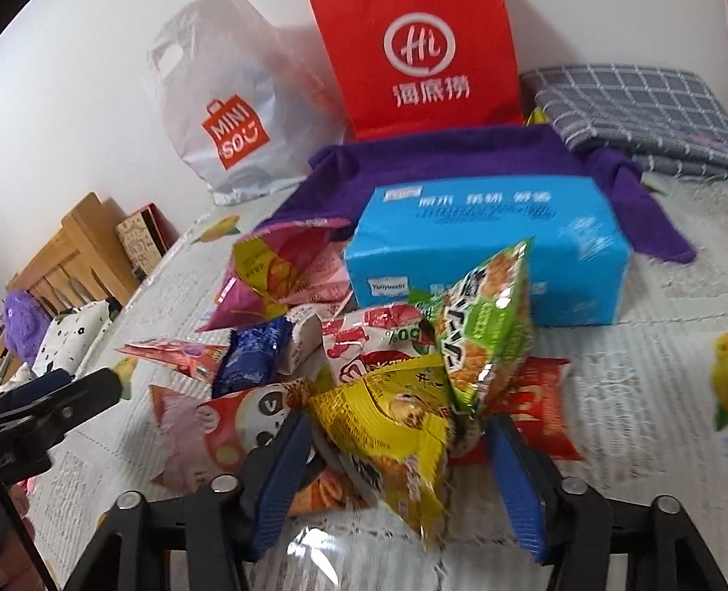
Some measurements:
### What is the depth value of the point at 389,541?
approx. 0.119 m

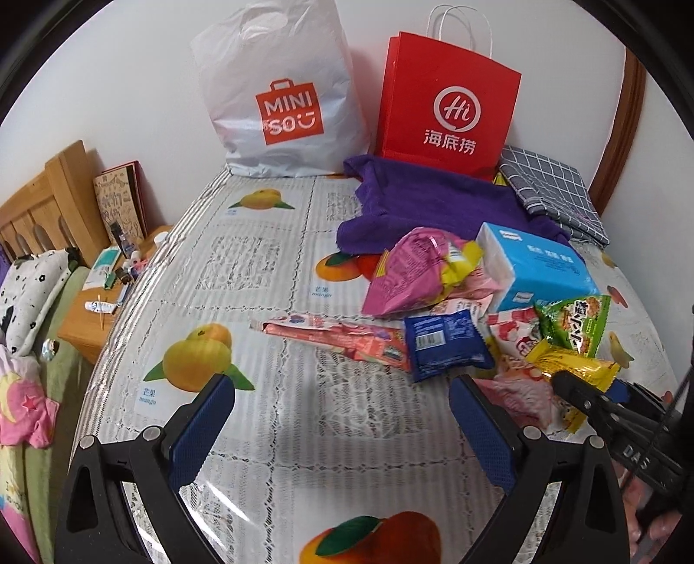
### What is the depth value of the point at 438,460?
approx. 0.144 m

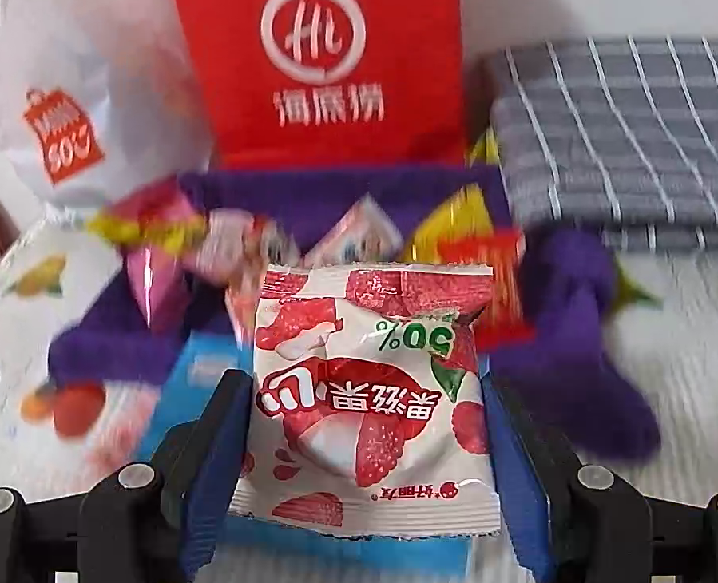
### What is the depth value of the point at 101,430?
approx. 0.283 m

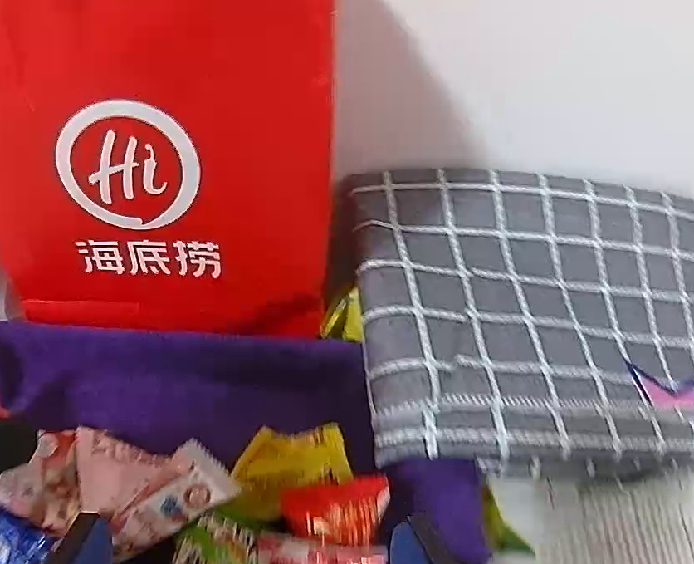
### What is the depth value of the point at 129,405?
approx. 0.312 m

